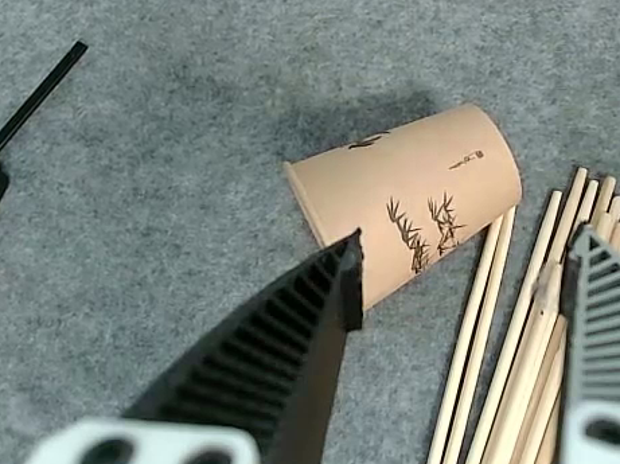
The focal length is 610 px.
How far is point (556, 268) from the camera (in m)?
0.278
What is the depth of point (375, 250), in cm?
23.5
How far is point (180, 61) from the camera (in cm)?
34.2
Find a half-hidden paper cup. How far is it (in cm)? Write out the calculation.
Location: (425, 183)
Opposite edges: (374, 135), (451, 249)
Apparent size = √((451 - 374)² + (249 - 135)²) = 138 px
True size ≈ 5.8 cm
Depth = focal length × true size / apparent size = 610 × 5.8 / 138 = 25.6 cm
